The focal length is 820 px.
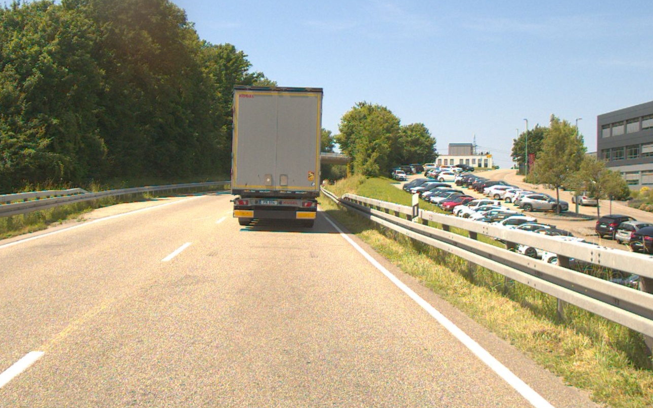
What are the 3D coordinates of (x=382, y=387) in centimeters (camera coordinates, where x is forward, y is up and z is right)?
(639, -135, 43)

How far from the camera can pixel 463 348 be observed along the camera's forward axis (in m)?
7.97

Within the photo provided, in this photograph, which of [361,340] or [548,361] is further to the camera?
[361,340]

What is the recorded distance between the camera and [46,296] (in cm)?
1072

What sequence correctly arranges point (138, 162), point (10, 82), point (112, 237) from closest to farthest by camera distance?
point (112, 237) → point (10, 82) → point (138, 162)

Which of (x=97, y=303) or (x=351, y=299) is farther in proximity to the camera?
(x=351, y=299)

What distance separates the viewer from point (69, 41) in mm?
48105

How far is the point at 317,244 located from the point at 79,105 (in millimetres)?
33786

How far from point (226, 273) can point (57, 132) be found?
34978mm

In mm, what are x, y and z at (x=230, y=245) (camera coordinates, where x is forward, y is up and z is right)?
(19439, -943, -2290)

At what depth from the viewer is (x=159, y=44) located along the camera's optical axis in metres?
65.3

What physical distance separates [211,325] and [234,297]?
88.5 inches

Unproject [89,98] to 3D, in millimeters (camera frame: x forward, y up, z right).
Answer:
(51236, 6426, -15072)

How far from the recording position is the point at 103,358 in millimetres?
7056

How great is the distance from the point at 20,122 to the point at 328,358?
37.7 m

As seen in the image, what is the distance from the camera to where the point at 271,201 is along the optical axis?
26205mm

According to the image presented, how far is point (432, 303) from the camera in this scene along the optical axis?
1093 cm

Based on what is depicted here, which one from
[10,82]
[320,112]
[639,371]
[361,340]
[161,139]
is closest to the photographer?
[639,371]

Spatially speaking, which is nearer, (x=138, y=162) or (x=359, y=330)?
(x=359, y=330)

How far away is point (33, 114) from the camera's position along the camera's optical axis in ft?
147

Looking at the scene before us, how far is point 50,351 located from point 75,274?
608 cm

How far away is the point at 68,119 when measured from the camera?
46.2 m

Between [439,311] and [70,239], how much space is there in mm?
12877
